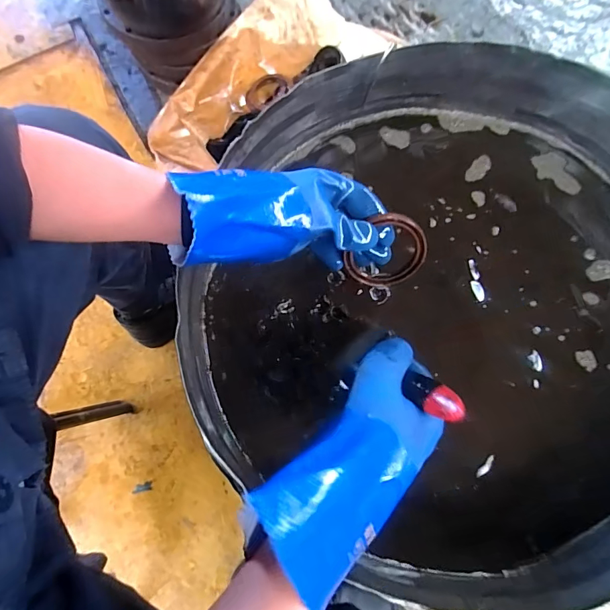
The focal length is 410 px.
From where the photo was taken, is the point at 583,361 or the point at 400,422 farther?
the point at 583,361

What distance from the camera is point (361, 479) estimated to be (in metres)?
0.27

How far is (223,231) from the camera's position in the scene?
1.105ft

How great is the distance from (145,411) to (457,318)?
58.2cm

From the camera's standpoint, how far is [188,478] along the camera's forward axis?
73.0cm

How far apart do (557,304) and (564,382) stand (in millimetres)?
93

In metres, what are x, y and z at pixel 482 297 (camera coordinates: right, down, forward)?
(0.217, -0.009, 0.499)

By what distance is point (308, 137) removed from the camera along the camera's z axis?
1.806 feet

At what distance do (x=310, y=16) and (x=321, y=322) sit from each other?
2.168 feet

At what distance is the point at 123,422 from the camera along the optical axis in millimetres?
759

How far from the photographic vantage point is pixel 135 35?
2.542 feet

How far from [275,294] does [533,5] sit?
1.01 m

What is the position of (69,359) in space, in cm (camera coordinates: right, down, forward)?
(-45.6, 10.6, 79.3)

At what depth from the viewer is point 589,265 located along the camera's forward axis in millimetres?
502

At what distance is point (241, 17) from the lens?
814 mm

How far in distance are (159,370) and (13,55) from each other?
861 mm

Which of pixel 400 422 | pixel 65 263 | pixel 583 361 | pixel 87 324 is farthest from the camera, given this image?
pixel 87 324

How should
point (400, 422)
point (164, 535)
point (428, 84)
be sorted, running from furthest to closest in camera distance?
1. point (164, 535)
2. point (428, 84)
3. point (400, 422)

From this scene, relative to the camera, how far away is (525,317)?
1.601ft

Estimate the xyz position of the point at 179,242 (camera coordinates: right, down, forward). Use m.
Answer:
(-0.116, -0.057, 0.379)

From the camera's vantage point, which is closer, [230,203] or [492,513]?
[230,203]

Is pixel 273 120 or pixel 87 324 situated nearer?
pixel 273 120

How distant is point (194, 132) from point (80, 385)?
1.712ft
